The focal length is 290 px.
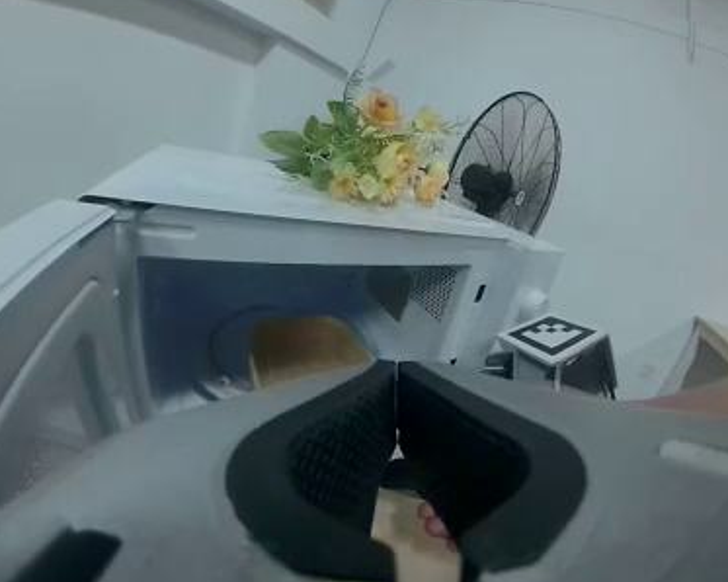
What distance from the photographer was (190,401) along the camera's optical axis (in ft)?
0.928

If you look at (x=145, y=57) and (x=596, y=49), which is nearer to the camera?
(x=145, y=57)

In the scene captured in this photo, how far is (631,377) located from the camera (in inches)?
51.88

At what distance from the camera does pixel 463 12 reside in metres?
1.147

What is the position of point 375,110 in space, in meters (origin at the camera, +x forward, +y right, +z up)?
(0.227, 0.008, 0.158)

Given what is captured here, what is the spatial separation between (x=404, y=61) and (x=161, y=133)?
139.7cm

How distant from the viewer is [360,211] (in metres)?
0.225

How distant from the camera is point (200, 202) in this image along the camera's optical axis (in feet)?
0.496

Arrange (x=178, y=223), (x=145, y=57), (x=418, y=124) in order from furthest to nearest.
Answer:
(x=145, y=57), (x=418, y=124), (x=178, y=223)

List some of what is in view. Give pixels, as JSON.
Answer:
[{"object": "container", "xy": [307, 348]}]

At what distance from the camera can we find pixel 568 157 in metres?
1.171

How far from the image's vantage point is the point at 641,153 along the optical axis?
0.978 m

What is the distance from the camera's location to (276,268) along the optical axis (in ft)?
1.544

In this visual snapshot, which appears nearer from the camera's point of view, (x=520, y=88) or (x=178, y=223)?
(x=178, y=223)

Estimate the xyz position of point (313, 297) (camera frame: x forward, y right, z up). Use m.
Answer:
(0.487, -0.082, -0.012)

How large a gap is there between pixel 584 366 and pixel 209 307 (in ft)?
1.385

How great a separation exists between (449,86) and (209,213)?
67.26 inches

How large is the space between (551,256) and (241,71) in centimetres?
141.7
